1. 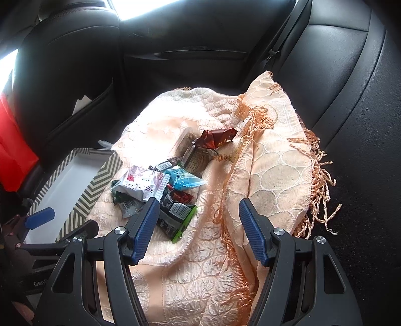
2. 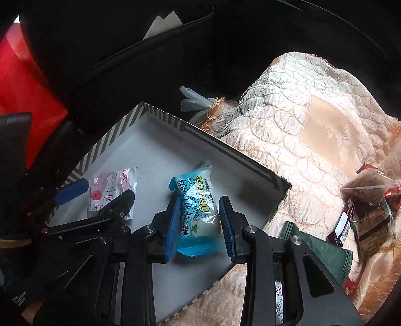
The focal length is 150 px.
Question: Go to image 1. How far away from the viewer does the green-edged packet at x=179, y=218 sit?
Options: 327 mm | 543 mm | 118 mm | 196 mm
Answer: 196 mm

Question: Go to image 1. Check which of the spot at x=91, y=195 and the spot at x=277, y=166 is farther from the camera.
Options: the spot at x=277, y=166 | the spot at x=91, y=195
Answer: the spot at x=91, y=195

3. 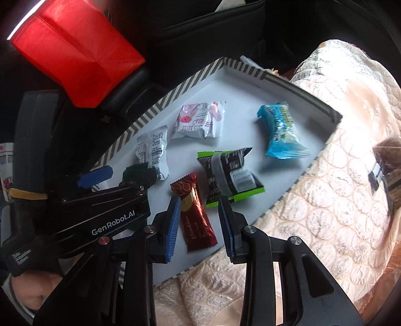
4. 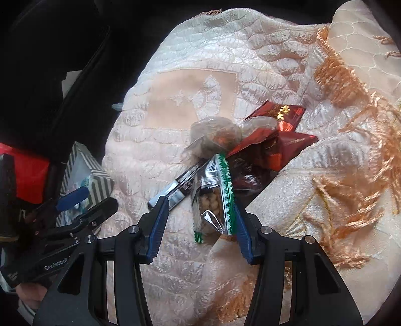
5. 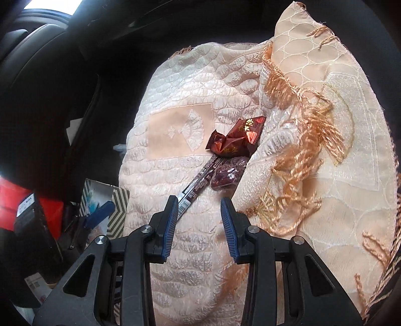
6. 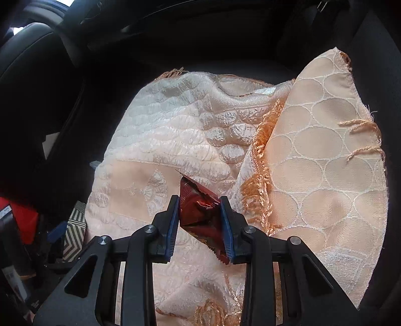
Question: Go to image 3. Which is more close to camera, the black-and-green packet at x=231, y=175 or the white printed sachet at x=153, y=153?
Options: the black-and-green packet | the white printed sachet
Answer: the black-and-green packet

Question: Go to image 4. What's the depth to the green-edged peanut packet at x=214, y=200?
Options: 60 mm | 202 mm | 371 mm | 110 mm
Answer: 110 mm

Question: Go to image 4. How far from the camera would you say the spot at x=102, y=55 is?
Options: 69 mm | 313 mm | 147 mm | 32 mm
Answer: 313 mm

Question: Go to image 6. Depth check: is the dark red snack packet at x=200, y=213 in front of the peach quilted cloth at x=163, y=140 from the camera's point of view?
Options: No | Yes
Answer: Yes

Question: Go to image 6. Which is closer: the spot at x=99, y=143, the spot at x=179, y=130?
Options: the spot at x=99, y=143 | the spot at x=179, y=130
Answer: the spot at x=179, y=130

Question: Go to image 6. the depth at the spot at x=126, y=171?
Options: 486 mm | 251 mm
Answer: 251 mm

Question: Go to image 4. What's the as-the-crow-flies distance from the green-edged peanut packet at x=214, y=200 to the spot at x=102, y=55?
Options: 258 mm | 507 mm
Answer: 507 mm

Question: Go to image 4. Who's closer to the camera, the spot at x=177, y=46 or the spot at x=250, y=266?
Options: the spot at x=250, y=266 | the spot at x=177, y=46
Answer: the spot at x=250, y=266

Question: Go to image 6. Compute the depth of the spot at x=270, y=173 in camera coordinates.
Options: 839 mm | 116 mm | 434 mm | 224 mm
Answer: 116 mm

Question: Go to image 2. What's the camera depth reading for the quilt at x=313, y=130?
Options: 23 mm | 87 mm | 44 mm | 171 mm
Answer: 171 mm

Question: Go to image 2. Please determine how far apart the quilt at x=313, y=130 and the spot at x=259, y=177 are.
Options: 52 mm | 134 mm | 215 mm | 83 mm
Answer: 134 mm

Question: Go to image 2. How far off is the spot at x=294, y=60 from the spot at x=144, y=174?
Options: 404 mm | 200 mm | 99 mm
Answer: 404 mm

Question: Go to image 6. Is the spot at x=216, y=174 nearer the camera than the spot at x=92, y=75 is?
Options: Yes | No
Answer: Yes

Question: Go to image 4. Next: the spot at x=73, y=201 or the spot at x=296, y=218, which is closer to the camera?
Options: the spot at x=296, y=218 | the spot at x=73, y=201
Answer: the spot at x=296, y=218

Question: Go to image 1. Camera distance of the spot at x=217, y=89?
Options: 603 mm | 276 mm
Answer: 603 mm

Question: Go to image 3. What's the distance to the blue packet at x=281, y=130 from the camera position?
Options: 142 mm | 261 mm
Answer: 142 mm

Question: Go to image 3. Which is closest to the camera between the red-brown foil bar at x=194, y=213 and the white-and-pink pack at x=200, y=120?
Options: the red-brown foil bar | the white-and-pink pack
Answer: the red-brown foil bar

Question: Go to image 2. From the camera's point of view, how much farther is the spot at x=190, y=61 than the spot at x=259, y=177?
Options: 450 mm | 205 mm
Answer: 205 mm

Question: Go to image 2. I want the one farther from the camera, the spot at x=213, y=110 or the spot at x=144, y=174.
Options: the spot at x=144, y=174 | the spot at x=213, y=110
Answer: the spot at x=213, y=110

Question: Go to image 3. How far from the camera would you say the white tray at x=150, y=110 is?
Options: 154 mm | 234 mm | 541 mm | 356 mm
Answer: 234 mm

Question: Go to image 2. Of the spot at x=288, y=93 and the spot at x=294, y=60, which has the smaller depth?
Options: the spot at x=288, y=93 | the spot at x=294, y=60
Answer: the spot at x=288, y=93

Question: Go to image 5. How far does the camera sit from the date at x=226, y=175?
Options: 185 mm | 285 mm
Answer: 185 mm

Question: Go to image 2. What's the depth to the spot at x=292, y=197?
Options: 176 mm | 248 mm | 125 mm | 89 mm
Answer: 125 mm

